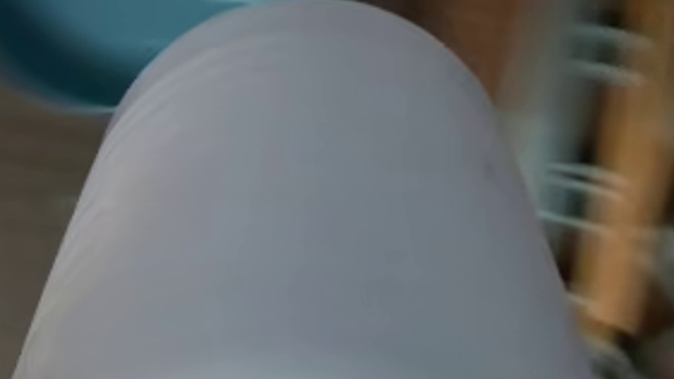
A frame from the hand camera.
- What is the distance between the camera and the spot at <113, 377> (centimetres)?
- Around 6.3 cm
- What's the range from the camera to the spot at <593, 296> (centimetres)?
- Around 33.7 cm
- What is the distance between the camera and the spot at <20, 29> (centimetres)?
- Around 37.6 cm
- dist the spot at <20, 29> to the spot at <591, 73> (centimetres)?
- Around 26.9 cm
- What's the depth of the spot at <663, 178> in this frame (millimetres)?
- Around 335 mm
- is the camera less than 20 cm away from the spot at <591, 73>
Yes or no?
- No
